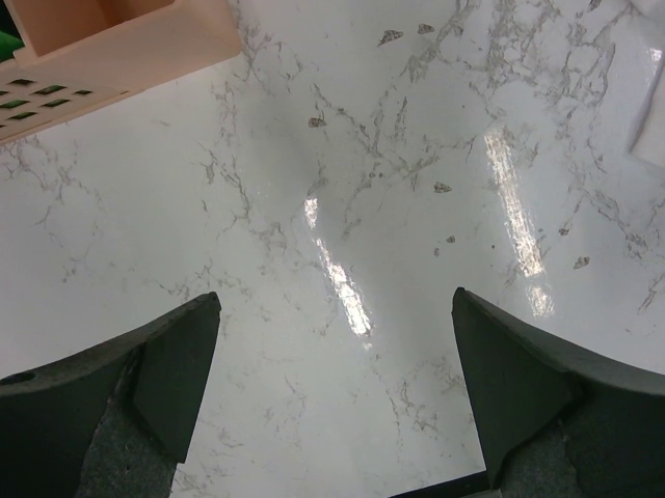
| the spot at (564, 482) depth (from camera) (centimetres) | 7.8 |
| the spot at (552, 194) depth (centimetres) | 24.9 |
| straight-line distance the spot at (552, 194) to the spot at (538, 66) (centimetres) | 7.5 |
